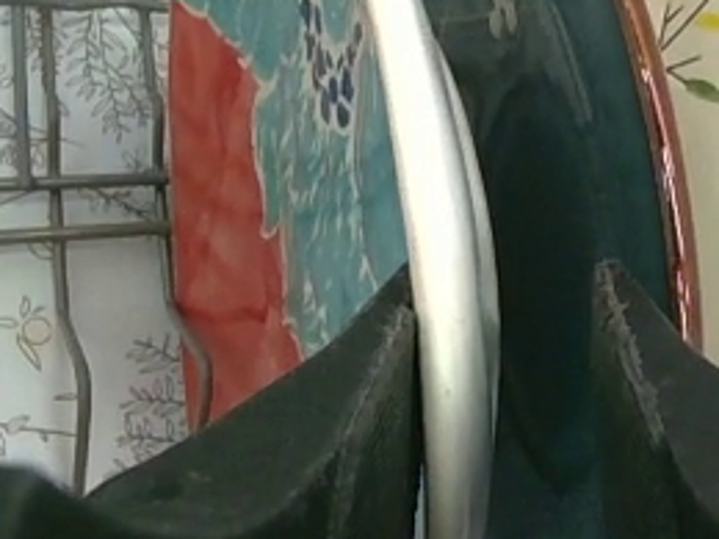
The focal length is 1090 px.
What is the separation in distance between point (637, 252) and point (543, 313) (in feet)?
0.092

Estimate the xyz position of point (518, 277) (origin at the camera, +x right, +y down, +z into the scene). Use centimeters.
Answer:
(2.6, 0.1, 18.0)

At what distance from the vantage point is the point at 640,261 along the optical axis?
0.146 meters

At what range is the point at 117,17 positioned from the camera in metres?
0.349

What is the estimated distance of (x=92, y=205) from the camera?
1.090 ft

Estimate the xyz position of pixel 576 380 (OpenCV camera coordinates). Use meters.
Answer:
(0.033, 0.017, 0.164)

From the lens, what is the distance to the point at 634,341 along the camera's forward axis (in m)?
0.109

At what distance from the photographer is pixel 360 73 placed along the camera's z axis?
164mm

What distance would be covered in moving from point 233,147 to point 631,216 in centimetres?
12.0

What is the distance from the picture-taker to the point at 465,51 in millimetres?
199

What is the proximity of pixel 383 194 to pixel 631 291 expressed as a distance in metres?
0.049

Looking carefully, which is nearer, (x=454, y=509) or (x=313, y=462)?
(x=313, y=462)

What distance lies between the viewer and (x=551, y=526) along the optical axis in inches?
6.76

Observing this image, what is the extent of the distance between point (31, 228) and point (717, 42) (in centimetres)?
19.5

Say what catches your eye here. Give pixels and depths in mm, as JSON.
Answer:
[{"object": "dark teal plate", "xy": [521, 26], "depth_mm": 177}]

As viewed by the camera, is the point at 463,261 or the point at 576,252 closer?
the point at 463,261

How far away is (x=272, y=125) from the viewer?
21.9 cm

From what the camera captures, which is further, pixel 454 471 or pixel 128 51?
pixel 128 51
